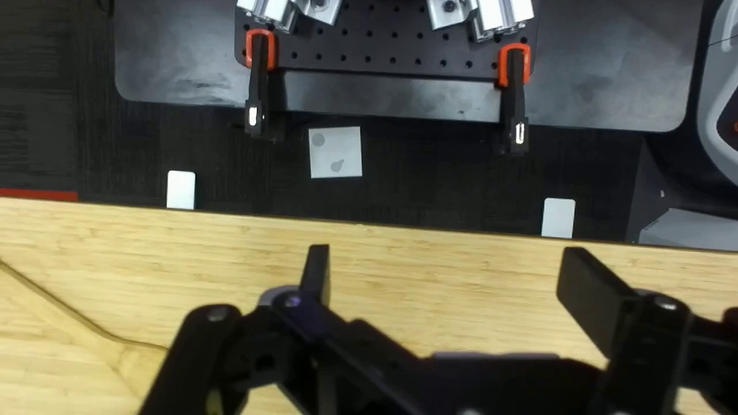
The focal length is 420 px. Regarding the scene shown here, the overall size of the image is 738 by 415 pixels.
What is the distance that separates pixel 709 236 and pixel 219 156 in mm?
1321

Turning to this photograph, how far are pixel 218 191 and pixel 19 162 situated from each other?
0.620 meters

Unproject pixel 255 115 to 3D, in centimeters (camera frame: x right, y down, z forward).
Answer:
(-11.2, -9.3, 41.9)

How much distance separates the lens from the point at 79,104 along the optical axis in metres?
1.274

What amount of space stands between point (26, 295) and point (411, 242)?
0.359 m

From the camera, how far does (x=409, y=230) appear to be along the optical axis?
0.376 metres

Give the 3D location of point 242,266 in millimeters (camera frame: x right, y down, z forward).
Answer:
(-114, 51, 381)

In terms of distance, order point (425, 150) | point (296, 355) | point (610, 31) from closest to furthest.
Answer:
point (296, 355)
point (610, 31)
point (425, 150)

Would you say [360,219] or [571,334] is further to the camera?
[360,219]

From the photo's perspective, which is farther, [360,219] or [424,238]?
[360,219]

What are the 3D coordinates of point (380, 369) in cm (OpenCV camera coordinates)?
(0.2, 3.1, 8.3)

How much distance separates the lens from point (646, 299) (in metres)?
0.119

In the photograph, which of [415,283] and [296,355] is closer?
[296,355]

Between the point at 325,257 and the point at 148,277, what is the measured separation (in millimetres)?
310

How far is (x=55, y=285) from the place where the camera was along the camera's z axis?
39.3 cm

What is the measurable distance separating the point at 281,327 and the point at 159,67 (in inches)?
17.38

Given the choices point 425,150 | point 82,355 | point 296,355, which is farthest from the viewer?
point 425,150

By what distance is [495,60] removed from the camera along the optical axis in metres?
0.429

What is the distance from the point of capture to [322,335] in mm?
94

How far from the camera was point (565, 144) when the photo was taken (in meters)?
1.238

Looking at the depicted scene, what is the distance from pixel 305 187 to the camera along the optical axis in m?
1.282

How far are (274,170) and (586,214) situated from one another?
94.3 centimetres

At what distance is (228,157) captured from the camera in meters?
1.283
